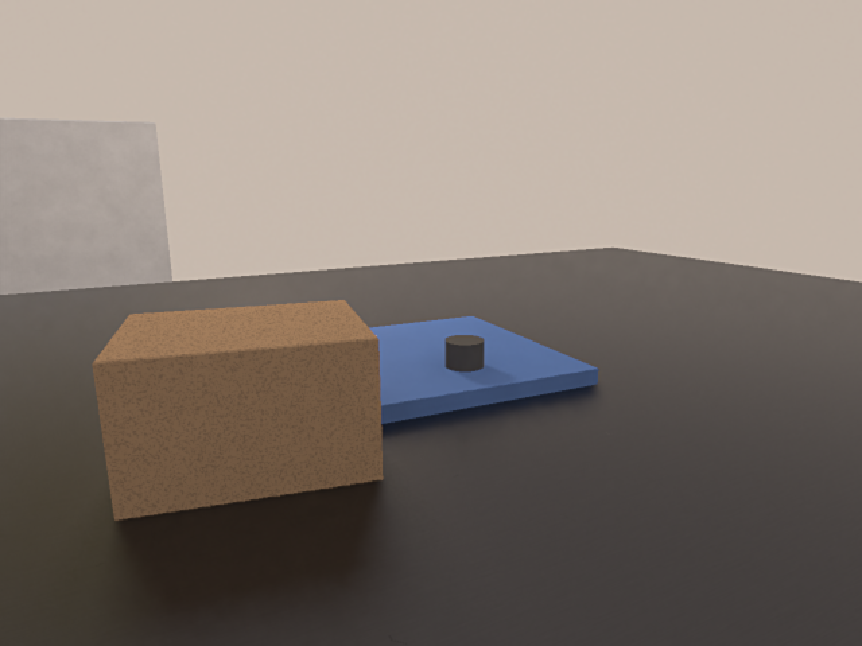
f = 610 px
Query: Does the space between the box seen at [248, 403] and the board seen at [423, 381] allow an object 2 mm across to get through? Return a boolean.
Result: true
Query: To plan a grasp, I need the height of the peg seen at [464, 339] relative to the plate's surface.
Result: 21 mm
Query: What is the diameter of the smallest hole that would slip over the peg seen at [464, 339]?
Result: 30 mm
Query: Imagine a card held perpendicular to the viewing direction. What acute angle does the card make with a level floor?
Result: 76°
